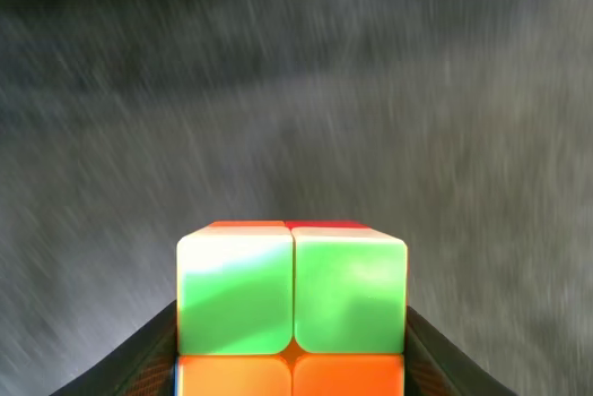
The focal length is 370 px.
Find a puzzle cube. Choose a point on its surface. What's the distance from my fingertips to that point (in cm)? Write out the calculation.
Where the fingertips would meet: at (294, 309), depth ~ 9.9 cm
Puzzle cube: at (235, 255), depth ~ 7.9 cm
Ahead = object depth - fingertip depth = 7.9 - 9.9 = -2.0 cm
Right of the fingertips ~ -1.3 cm
Down from the fingertips ~ -1.8 cm
Distance = sqrt(ahead**2 + right**2 + down**2) = sqrt((-2.0)**2 + (-1.3)**2 + (-1.8)**2) = 3.0 cm
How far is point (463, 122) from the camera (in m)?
0.22
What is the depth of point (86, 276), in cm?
19.2
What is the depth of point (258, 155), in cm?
20.8
